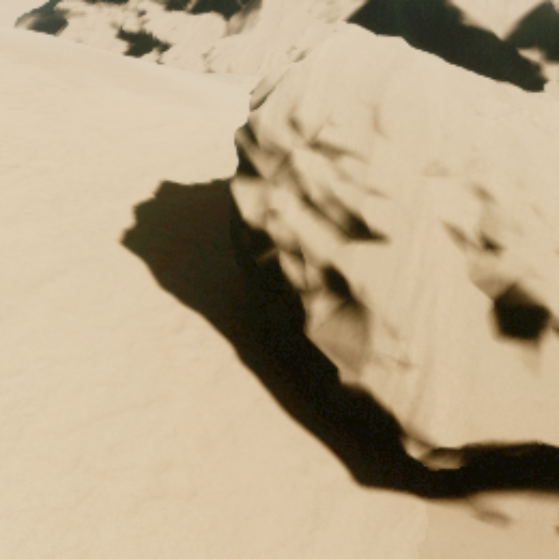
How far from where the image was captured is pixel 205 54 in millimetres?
46294

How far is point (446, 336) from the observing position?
786 centimetres

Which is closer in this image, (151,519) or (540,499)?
(151,519)

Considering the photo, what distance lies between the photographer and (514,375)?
25.2 ft

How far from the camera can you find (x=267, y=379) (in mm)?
9279

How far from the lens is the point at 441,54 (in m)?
39.9

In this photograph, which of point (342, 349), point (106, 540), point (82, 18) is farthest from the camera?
point (82, 18)

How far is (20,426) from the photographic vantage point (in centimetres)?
717

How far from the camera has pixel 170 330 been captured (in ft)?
31.2

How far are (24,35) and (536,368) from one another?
81.7 feet

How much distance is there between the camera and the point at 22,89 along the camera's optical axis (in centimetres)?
1623

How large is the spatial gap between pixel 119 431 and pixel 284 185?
3.56 meters

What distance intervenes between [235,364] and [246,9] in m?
44.9

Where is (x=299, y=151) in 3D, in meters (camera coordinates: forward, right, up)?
(8.87, 0.27, 1.71)

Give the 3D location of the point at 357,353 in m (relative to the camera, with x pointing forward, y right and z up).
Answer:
(8.14, 0.91, -0.79)

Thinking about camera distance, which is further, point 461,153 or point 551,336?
point 461,153

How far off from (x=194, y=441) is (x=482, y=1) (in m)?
35.8

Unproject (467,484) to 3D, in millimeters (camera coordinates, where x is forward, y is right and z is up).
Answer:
(8143, 2113, -2221)

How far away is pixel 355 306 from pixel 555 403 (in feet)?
7.78

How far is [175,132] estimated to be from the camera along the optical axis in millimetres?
17920

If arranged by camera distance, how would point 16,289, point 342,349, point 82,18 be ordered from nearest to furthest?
point 342,349
point 16,289
point 82,18

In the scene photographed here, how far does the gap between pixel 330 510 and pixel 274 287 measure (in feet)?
9.49
